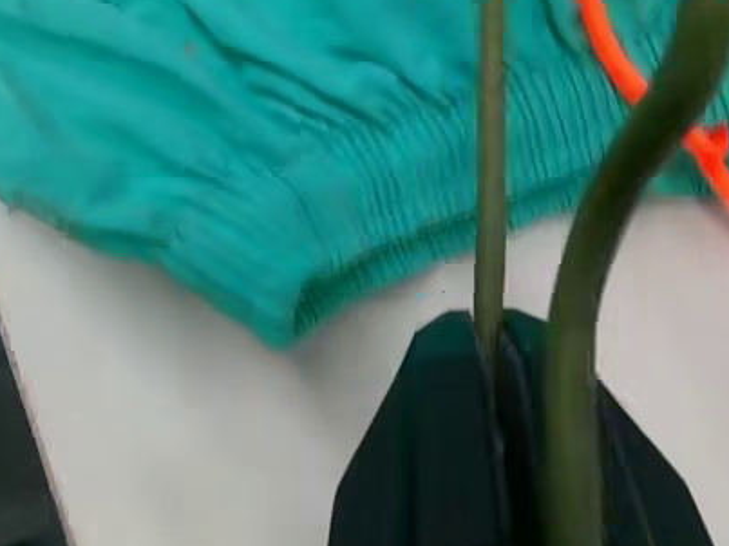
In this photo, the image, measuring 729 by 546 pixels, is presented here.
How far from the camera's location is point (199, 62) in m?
0.147

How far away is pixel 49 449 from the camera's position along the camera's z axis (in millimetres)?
153

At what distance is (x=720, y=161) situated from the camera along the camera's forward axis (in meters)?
0.143

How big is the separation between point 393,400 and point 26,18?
12.1 cm

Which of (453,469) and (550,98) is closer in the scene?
(453,469)

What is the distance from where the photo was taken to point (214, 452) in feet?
0.497

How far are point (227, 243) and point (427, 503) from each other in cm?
8.3

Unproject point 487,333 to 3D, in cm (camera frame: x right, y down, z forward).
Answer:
(1.5, 0.8, 8.9)

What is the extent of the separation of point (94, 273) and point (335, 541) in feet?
0.361

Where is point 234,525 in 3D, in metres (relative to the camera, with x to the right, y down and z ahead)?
(-0.026, 0.052, 0.150)

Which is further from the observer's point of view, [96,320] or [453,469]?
[96,320]

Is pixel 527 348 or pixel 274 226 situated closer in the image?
pixel 527 348

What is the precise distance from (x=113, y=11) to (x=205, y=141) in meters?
0.035

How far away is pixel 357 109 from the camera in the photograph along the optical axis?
141 mm

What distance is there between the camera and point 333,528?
0.213 ft

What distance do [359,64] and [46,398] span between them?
9.5cm

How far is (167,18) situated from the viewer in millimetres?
151

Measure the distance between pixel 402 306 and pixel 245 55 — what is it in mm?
60

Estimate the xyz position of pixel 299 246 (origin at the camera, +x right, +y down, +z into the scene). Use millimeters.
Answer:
(-12, -5, 136)

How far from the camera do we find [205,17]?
0.482ft

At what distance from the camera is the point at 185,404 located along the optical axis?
6.02 inches
